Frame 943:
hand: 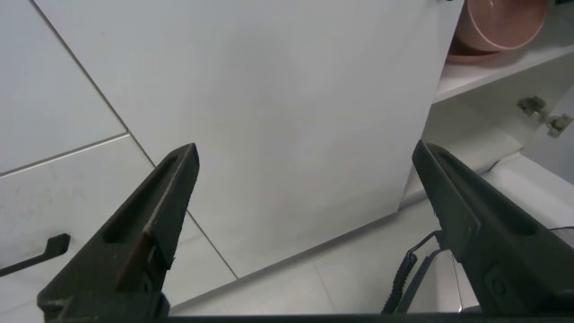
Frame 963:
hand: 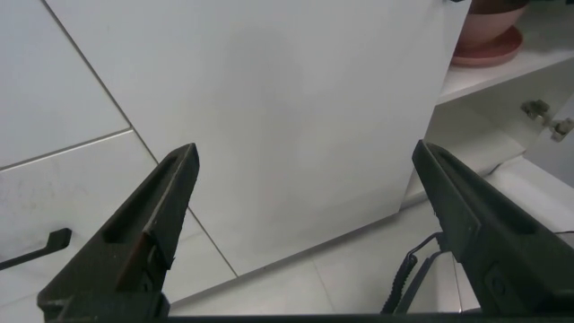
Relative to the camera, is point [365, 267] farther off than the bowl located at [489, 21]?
yes
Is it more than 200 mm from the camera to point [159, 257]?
no
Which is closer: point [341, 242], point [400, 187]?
That would be point [400, 187].
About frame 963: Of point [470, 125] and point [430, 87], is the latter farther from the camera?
no
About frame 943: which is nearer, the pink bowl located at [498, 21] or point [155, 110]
Point [155, 110] is nearer the lens.
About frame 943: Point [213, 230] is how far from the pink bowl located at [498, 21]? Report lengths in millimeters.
The distance is about 557 mm.
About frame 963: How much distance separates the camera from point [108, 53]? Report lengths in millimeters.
Roughly 217 mm.
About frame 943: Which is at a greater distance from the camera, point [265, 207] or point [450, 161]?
Point [265, 207], by depth.
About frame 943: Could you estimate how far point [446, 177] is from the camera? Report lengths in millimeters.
Around 103 mm.
